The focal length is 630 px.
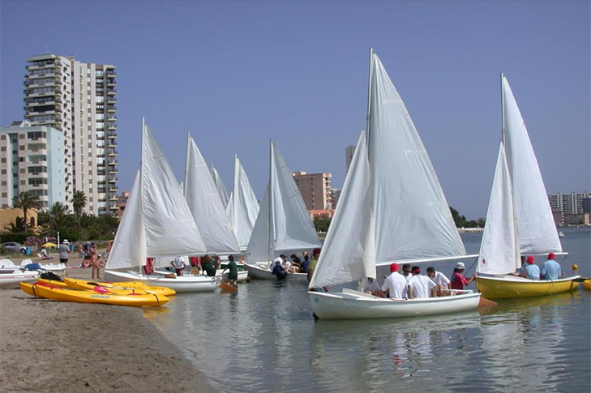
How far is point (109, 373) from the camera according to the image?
38.5ft

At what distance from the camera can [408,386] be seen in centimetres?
1174

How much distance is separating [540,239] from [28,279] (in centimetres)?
2156

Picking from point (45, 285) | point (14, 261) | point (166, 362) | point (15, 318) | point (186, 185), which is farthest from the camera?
point (14, 261)

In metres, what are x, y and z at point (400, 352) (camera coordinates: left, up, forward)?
(-2.43, -3.60, 14.64)

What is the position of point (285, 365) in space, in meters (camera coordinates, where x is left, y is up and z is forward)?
(0.21, -3.62, 13.59)

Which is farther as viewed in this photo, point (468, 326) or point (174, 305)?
point (174, 305)

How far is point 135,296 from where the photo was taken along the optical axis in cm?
2238

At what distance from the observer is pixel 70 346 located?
14180mm

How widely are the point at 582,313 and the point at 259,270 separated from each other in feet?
61.8

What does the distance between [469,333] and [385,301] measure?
243 cm

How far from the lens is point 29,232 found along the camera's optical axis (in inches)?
2940

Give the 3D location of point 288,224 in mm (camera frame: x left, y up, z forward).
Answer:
(423, -1646, 36750)

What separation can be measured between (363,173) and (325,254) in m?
2.62

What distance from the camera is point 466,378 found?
484 inches

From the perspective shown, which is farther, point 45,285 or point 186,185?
point 186,185

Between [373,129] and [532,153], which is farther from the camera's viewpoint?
[532,153]

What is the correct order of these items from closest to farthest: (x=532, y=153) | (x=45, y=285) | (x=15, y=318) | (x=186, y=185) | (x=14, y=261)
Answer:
(x=15, y=318), (x=45, y=285), (x=532, y=153), (x=186, y=185), (x=14, y=261)

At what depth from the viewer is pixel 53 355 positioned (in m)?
12.9

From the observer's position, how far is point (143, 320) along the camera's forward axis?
1964 cm

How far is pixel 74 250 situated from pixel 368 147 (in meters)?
58.3

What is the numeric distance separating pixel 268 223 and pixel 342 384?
24.7 metres

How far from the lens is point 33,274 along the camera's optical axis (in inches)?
1070
